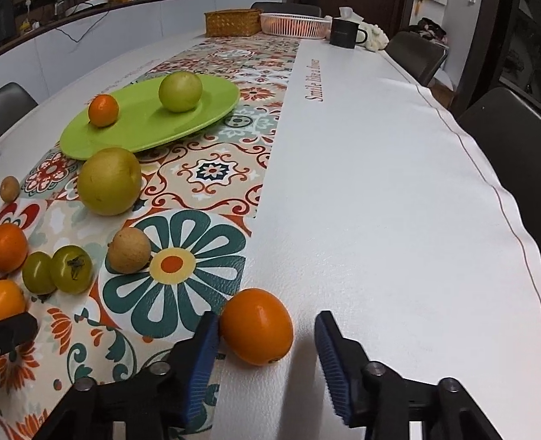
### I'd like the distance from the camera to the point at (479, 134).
approximately 0.312 meters

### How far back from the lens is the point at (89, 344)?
approximately 0.112 meters

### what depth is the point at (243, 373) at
approximately 0.112 meters

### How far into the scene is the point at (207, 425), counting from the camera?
approximately 0.093 meters

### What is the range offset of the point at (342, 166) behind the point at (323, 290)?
approximately 0.082 meters

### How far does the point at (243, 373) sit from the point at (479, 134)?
approximately 0.453 meters

